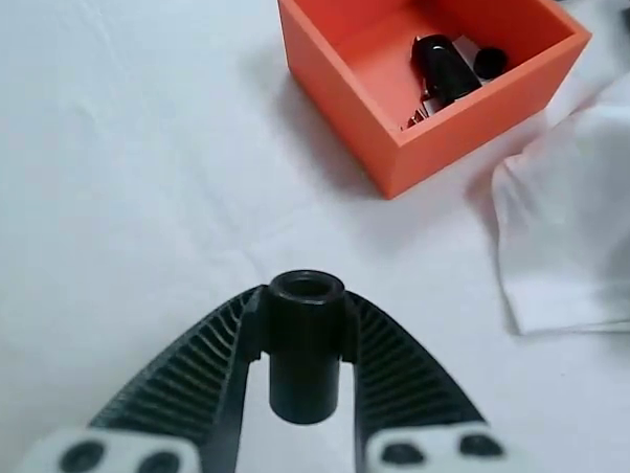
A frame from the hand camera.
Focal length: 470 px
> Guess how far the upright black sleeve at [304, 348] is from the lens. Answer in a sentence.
The range from the camera to the upright black sleeve at [304, 348] is 125 millimetres.
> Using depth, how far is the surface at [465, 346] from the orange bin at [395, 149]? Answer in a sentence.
In the real scene, the surface at [465, 346] and the orange bin at [395, 149] are separated by 89 millimetres, point to point.
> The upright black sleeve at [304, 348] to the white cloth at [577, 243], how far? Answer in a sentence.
Going straight from the upright black sleeve at [304, 348] to the white cloth at [577, 243] covers 141 millimetres.
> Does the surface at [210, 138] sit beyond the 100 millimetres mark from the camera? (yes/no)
yes
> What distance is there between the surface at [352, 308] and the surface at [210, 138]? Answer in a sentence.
The surface at [352, 308] and the surface at [210, 138] sit about 156 millimetres from each other.
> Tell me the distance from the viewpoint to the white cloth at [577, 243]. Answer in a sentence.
Relative to the camera, the white cloth at [577, 243] sits at a depth of 202 millimetres.
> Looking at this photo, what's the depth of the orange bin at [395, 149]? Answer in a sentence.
The range from the camera to the orange bin at [395, 149] is 188 millimetres.
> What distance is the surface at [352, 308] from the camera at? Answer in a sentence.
The z-distance from the camera to the surface at [352, 308] is 125 millimetres.
